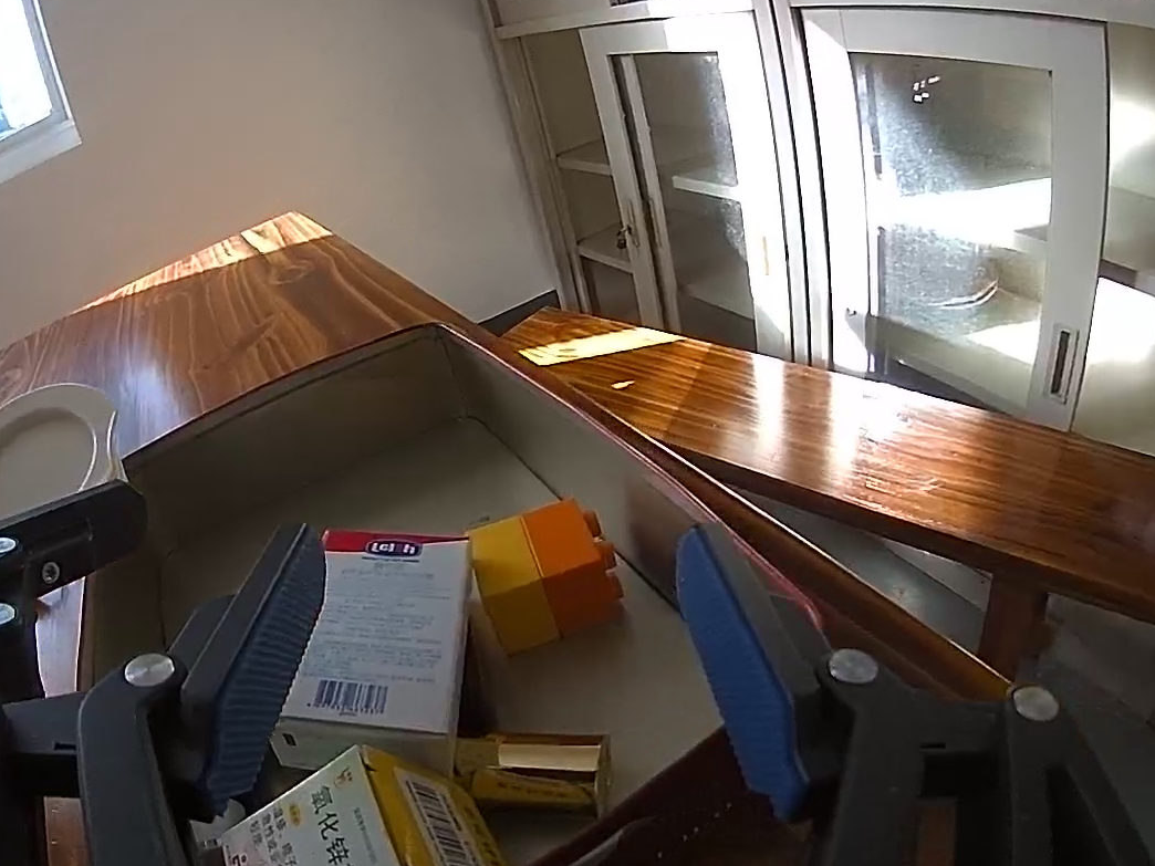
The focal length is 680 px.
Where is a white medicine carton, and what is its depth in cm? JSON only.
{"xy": [380, 678], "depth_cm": 15.2}
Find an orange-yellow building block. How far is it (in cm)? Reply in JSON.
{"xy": [545, 578], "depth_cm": 19.6}
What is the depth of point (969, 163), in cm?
67.9
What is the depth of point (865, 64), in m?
0.732
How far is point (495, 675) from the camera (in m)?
0.203
